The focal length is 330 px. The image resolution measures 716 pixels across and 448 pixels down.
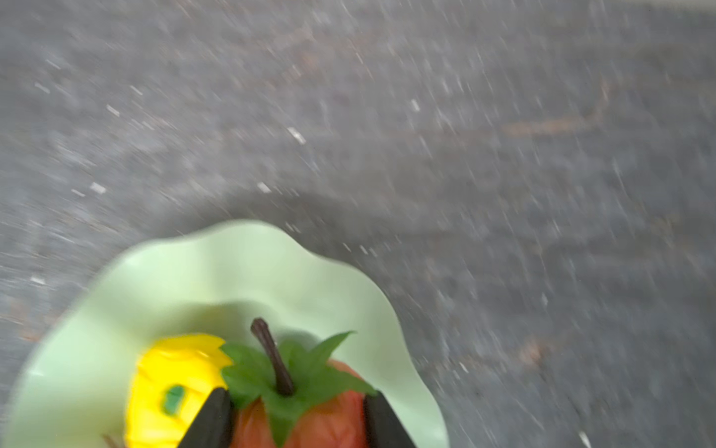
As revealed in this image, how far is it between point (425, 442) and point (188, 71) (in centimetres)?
32.5

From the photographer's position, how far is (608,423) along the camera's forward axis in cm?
26.7

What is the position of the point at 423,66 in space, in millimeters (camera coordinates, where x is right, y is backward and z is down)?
(59, -328, -140)

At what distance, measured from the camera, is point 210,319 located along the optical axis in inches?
8.34

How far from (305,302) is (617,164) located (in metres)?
0.292

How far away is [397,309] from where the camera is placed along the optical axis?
0.263 meters

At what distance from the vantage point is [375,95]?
12.24 inches

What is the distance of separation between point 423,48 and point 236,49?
18.1 cm

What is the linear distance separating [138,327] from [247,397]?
148 mm

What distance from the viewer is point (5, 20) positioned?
0.273m

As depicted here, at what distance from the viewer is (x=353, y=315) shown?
0.211 metres

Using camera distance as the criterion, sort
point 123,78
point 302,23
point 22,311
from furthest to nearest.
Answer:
point 302,23
point 123,78
point 22,311

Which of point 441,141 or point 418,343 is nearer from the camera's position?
point 418,343

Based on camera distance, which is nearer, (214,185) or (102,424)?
(102,424)

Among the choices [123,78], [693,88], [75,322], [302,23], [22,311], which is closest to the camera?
[75,322]

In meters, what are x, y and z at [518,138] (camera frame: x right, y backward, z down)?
(0.137, -0.320, -0.071)

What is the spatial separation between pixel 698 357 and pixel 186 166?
411mm

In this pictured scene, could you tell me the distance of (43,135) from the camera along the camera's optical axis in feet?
0.825

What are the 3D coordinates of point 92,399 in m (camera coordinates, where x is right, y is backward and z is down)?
(-0.155, -0.177, 0.096)

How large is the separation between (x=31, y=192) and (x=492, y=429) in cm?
39.4

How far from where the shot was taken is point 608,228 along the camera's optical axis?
30.8 cm

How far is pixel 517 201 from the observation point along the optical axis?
11.91 inches
